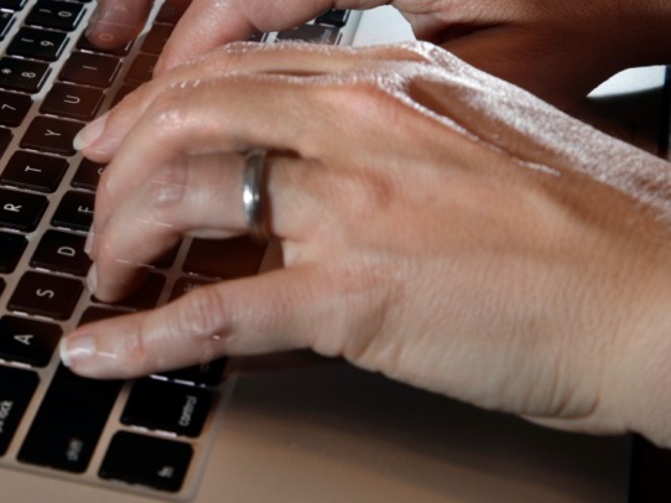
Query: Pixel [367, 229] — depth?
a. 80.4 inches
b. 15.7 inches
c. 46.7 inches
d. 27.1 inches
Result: b. 15.7 inches
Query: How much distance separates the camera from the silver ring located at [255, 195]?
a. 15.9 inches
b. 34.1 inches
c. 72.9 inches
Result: a. 15.9 inches
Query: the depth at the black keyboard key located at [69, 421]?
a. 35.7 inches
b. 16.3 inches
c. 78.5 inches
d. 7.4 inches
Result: b. 16.3 inches
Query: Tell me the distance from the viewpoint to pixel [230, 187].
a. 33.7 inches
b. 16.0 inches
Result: b. 16.0 inches
